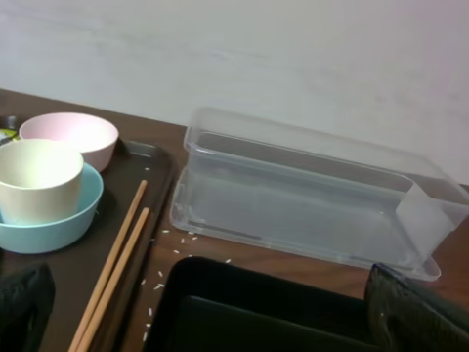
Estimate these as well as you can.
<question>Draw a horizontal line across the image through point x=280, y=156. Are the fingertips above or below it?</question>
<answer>Below.</answer>
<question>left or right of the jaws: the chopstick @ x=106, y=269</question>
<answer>Left.</answer>
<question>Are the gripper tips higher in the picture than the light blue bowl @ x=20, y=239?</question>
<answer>No.</answer>
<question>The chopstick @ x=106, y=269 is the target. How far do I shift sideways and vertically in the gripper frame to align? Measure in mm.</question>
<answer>91 millimeters left, then 129 millimeters down.</answer>
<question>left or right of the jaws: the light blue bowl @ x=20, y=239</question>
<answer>Left.</answer>
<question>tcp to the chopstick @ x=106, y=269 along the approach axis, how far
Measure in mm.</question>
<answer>156 millimeters.</answer>
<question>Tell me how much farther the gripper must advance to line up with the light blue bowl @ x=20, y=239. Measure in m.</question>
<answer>0.154 meters.</answer>
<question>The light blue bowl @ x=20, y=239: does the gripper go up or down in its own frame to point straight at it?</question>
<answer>Down.</answer>
